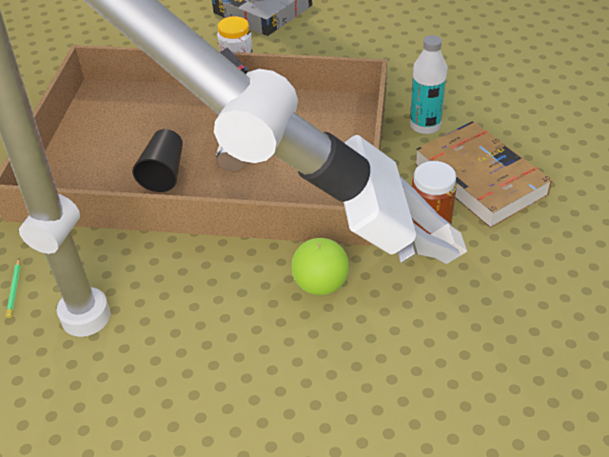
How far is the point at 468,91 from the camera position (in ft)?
4.978

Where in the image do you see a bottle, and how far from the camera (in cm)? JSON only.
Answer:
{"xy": [428, 88], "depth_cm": 136.4}

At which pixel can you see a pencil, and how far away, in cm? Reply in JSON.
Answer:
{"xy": [13, 289], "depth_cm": 120.7}

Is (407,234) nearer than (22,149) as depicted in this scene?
Yes

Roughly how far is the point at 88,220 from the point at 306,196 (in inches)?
13.94

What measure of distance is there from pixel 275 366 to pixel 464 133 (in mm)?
548

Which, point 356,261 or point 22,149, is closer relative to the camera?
point 22,149

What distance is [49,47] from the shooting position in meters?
1.675

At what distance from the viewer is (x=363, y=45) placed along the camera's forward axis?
5.378ft

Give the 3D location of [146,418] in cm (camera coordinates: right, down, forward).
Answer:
(-20.7, 24.8, 105.5)

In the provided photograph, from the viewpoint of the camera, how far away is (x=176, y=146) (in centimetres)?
135.1

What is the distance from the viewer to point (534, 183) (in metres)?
1.285

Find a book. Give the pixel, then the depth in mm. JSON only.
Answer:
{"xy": [486, 173], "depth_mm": 1305}

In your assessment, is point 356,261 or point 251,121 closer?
point 251,121

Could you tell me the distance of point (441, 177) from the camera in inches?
45.03

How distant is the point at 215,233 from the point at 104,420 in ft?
1.147

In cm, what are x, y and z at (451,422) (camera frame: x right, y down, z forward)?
(19.0, 25.0, 103.0)

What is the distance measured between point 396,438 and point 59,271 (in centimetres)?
49.1

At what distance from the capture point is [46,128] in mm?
1434

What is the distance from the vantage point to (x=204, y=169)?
1386mm

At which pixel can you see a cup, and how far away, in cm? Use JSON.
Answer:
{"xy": [164, 152], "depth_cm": 131.8}
